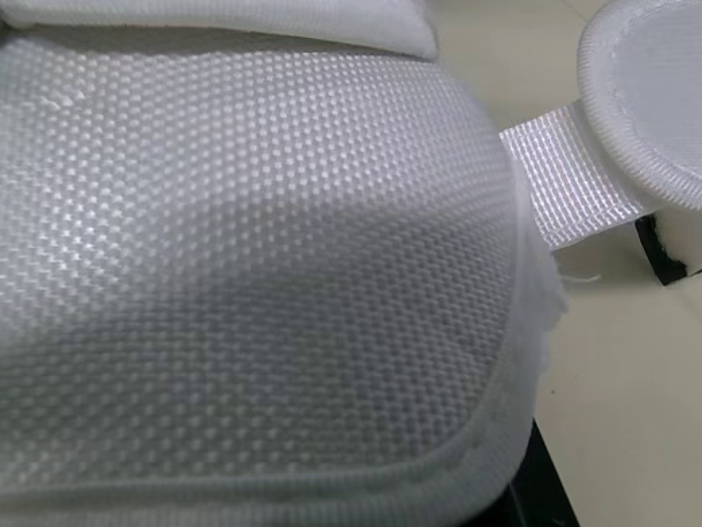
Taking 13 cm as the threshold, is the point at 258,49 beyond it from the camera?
Nope
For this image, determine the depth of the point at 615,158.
I'd say 8.1 cm.
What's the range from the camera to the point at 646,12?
Around 8.6 cm.
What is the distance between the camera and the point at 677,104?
Approximately 8.4 cm.
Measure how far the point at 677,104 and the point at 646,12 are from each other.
I get 1.6 cm.
